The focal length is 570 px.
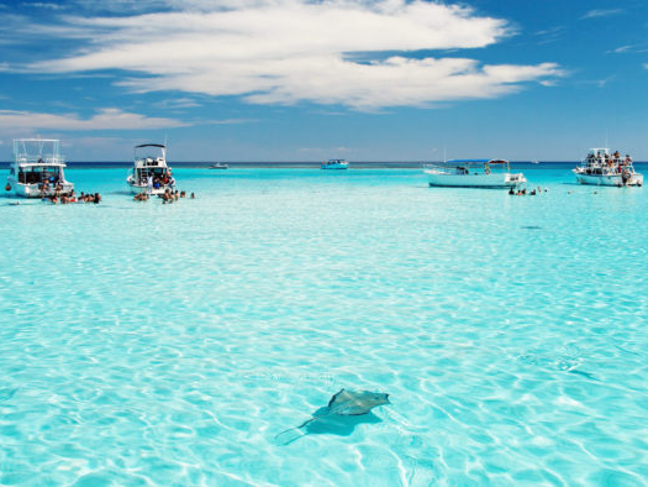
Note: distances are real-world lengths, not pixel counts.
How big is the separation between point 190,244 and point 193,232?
2990 mm

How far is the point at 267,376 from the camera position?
274 inches

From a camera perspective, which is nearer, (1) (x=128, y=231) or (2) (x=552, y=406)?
(2) (x=552, y=406)

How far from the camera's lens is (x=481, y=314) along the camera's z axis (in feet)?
31.3

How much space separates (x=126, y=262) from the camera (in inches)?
582

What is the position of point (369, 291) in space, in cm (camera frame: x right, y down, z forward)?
(90, 94, 1126)

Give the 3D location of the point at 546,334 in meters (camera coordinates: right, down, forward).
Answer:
(3.30, 1.35, 8.43)

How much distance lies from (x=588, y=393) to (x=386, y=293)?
16.8 ft

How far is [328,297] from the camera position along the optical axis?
10.8m

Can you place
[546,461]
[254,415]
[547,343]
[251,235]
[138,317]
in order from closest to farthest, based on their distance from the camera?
[546,461], [254,415], [547,343], [138,317], [251,235]

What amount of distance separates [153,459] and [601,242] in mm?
16232

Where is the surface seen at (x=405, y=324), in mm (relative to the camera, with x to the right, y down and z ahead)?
(1287, 1276, 8996)

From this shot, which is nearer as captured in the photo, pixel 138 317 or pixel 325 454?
pixel 325 454

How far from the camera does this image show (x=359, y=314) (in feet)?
31.5

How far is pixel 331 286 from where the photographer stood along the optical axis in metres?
11.8

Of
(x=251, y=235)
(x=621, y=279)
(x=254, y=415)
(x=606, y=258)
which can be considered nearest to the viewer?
(x=254, y=415)

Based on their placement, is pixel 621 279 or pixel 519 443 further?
pixel 621 279

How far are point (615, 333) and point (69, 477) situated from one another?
7.35m

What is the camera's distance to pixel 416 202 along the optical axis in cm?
3672

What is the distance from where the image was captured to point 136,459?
16.8ft

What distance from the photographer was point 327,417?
5.92 m

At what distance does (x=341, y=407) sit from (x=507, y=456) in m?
1.76

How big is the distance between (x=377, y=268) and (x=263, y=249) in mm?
4477
